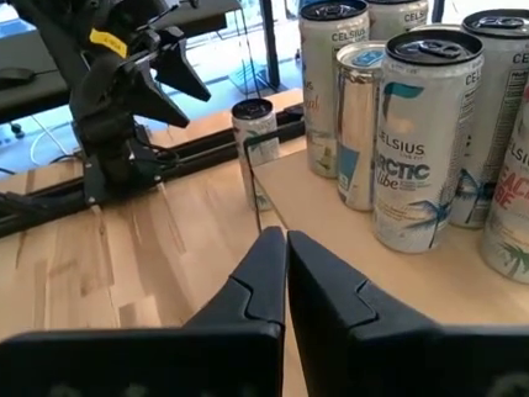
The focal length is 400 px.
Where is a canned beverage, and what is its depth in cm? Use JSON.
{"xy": [334, 19], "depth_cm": 30.4}
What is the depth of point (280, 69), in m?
3.02
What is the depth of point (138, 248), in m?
0.56
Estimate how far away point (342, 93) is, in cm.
29.8
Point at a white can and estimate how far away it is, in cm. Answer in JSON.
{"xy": [359, 58], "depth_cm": 29.0}
